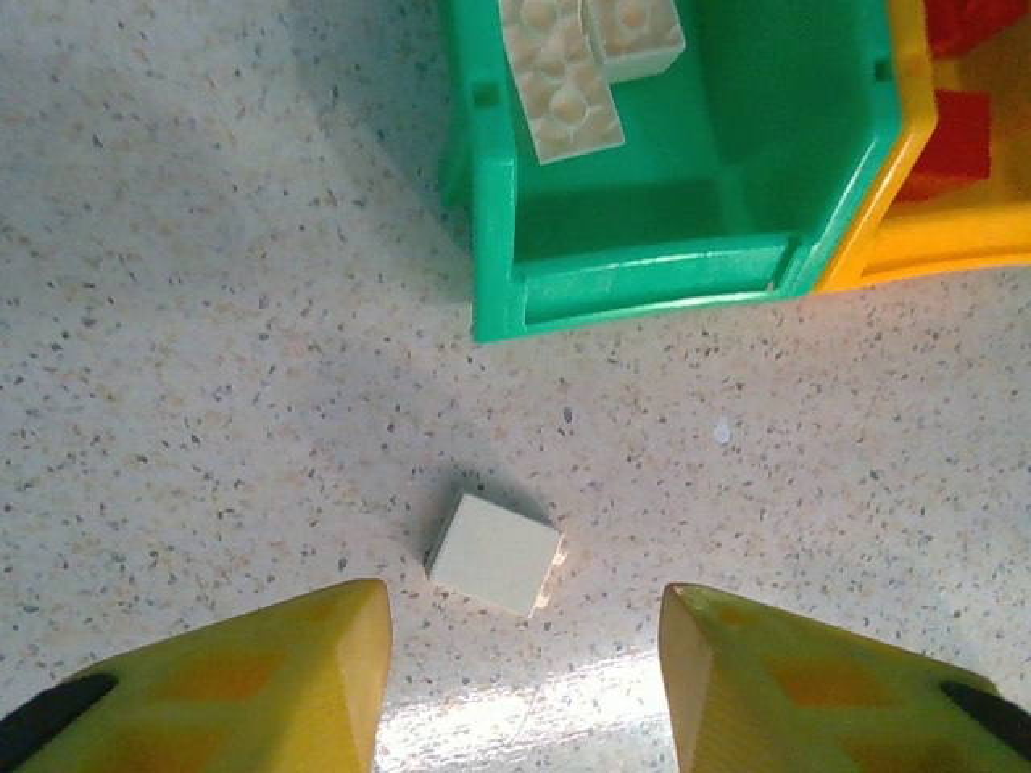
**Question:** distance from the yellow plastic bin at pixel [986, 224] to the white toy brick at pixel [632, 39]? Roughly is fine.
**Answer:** They're about 14 centimetres apart.

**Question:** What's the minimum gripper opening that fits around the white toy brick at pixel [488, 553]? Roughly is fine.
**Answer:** Around 4 centimetres across.

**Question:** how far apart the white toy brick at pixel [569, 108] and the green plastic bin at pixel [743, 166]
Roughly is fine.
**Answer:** It comes to 7 centimetres.

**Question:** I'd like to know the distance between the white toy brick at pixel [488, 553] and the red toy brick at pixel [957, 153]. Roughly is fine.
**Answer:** I get 22 centimetres.

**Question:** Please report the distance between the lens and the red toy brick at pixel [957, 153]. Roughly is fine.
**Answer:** About 23 centimetres from the camera.

